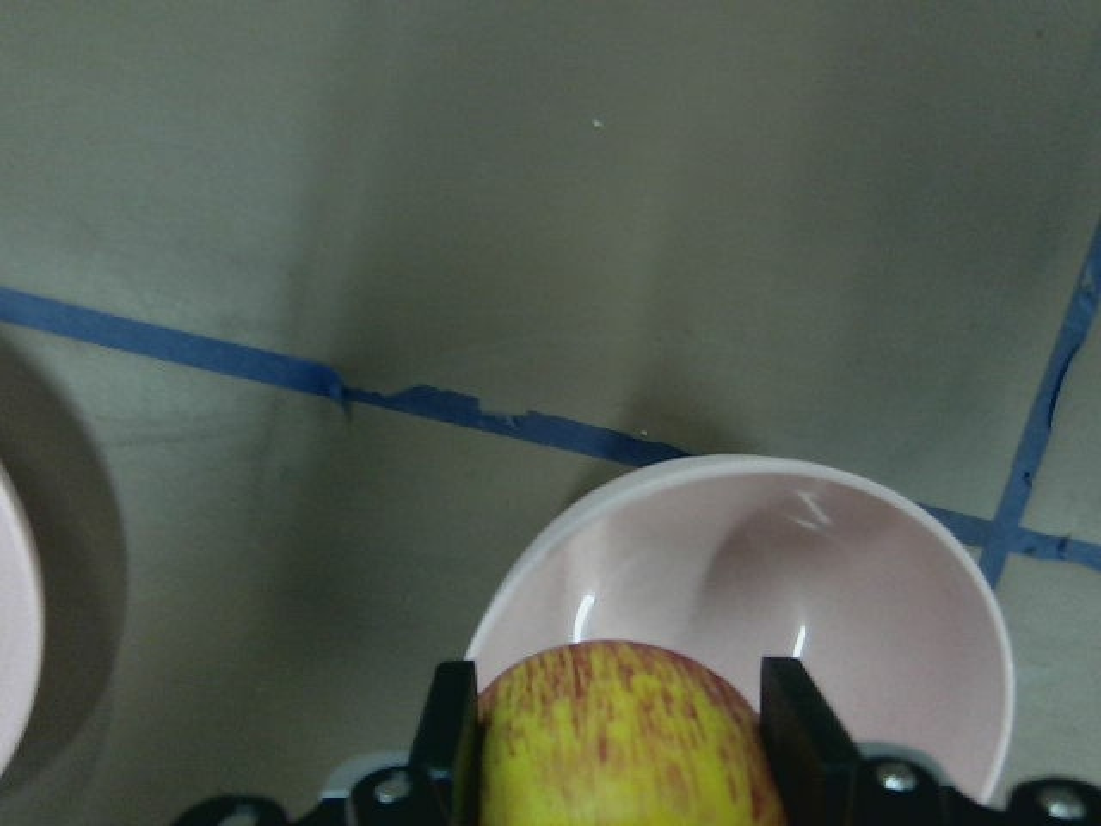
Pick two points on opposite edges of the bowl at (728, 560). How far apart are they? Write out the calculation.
True size ≈ 13.4 cm
Edge pixels: (527, 548), (1010, 658)
Apparent size = √((1010 − 527)² + (658 − 548)²) = 495 px
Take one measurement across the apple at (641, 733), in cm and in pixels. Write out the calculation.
True size ≈ 4.9 cm
Edge pixels: (484, 733), (759, 733)
Apparent size = 759 − 484 = 275 px
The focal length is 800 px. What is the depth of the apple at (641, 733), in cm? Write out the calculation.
Depth = focal length × true size / apparent size = 800 × 4.9 / 275 = 14.3 cm
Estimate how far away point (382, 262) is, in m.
0.243
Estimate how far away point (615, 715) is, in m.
0.135
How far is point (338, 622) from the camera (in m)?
0.263
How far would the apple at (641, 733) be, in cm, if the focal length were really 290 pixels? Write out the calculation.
Depth = focal length × true size / apparent size = 290 × 4.9 / 275 = 5.2 cm
